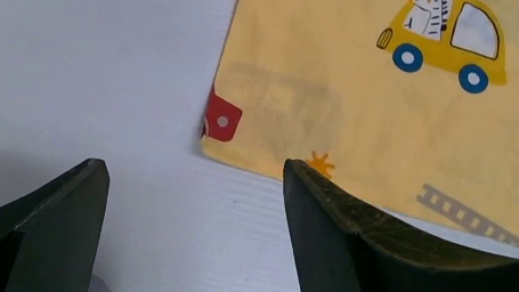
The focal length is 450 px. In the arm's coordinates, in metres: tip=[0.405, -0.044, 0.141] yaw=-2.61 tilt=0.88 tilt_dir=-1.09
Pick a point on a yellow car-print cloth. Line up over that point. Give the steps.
Yellow car-print cloth: pixel (397, 56)
Going straight down, the gripper lands at: (187, 143)
Gap right in the image ≈ 0.131 m
Gap up in the image ≈ 0.053 m
Image right, in the arm's axes = (cos(yaw), sin(yaw)) = (cos(-2.61), sin(-2.61)) = (-0.862, -0.507)
Image up, in the arm's axes = (-sin(yaw), cos(yaw)) = (0.507, -0.862)
Move = gap right * image right + gap up * image up = 0.131 * (-0.862, -0.507) + 0.053 * (0.507, -0.862) = (-0.086, -0.112) m
Goal = tip + move = (0.405, -0.044) + (-0.086, -0.112) = (0.319, -0.156) m
Distance to move = sqrt((-0.086)^2 + (-0.112)^2) = 0.141 m
Lined up to begin with (within 0.02 m)? 0.141 >= 0.02, so no
